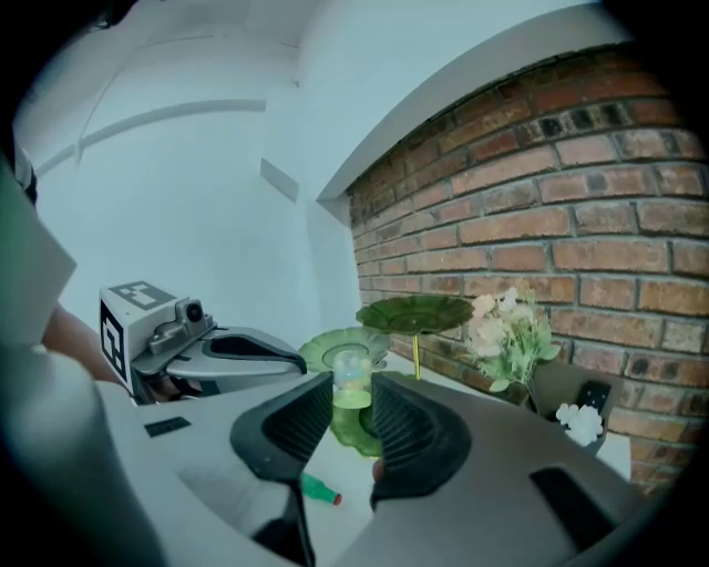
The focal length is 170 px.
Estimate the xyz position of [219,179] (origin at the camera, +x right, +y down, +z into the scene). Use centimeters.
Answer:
(-62.3, -51.1, 56.2)

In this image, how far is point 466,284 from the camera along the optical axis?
352mm

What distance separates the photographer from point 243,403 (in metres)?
0.05

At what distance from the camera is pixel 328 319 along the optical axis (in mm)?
723

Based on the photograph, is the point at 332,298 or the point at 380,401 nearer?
the point at 380,401

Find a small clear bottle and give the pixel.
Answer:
[352,380]

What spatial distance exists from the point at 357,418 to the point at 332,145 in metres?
0.79

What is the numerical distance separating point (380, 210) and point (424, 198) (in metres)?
0.19

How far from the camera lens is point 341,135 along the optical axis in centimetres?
40.5

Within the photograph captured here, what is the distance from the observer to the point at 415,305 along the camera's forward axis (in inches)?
11.24

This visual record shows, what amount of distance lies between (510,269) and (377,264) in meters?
0.43

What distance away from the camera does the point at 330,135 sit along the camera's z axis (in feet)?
1.49

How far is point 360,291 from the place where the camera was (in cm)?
76.1

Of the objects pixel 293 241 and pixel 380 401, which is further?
pixel 293 241

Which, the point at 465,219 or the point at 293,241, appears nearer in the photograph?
the point at 465,219

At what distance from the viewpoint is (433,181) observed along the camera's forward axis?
366 millimetres

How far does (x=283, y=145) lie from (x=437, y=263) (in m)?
0.81

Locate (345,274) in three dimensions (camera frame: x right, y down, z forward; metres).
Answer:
(-0.046, -0.074, 0.744)
